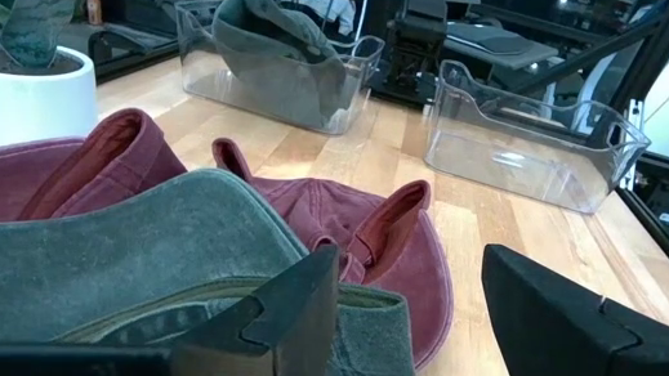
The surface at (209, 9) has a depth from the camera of 566 millimeters.
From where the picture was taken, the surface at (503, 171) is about 493 millimeters away.
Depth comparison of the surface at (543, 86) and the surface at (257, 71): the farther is the surface at (543, 86).
